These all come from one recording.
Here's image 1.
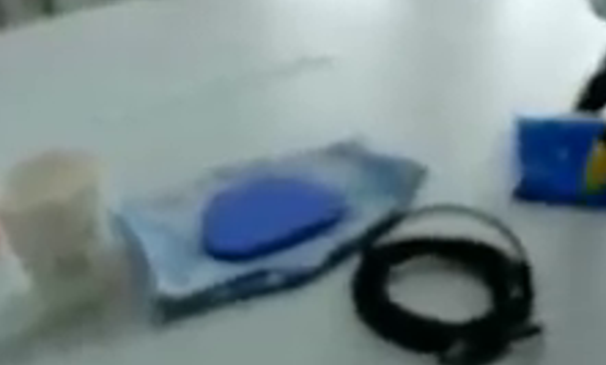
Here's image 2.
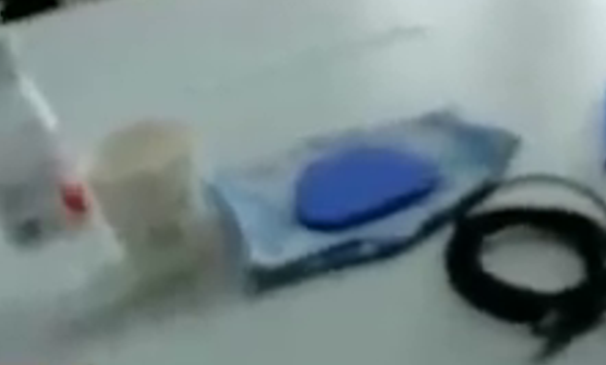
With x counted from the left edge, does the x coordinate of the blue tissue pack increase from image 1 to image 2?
yes

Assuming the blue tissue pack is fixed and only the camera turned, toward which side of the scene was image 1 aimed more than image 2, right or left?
right

